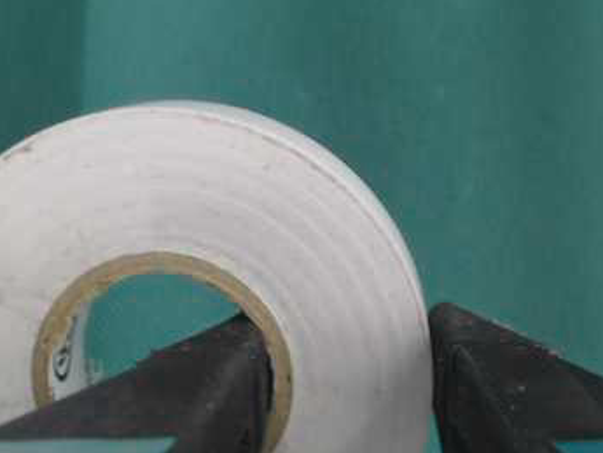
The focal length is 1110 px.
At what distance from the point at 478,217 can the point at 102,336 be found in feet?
0.293

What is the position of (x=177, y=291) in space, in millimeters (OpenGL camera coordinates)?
(-28, -15, -250)

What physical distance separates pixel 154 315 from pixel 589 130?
10.9 centimetres

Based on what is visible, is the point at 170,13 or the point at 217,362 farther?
the point at 170,13

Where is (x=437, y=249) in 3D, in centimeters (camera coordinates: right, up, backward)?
(3.1, -0.5, -25.4)

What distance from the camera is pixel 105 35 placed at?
257 millimetres

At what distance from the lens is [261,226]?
5.23 inches

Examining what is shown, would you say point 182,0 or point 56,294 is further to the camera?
point 182,0

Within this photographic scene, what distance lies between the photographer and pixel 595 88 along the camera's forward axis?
261mm

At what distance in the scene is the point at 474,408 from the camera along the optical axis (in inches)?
4.53

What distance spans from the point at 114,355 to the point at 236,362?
130mm

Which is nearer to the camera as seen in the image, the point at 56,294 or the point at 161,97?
the point at 56,294

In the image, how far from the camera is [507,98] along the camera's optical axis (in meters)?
0.260

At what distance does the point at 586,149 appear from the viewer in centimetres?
25.9

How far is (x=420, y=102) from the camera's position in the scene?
10.19 inches

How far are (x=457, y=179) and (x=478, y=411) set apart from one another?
0.486ft

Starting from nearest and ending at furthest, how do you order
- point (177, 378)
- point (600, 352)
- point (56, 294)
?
point (177, 378), point (56, 294), point (600, 352)

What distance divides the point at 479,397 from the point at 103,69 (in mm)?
167

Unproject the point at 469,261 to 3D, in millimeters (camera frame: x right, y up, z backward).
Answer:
(38, -8, -254)

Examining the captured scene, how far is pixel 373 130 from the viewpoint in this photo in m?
0.257

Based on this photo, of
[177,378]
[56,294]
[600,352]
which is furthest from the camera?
[600,352]

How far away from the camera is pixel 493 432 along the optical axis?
10.4 cm

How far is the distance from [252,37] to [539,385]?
16.2 centimetres
